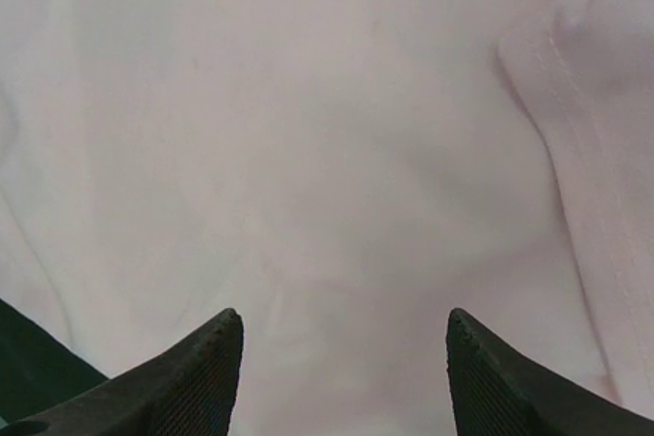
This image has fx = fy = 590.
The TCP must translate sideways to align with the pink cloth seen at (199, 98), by 65 mm left.
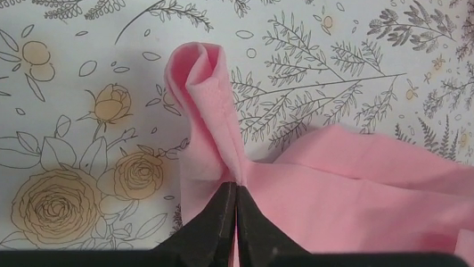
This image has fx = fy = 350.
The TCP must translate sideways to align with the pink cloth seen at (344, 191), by 75 mm right.
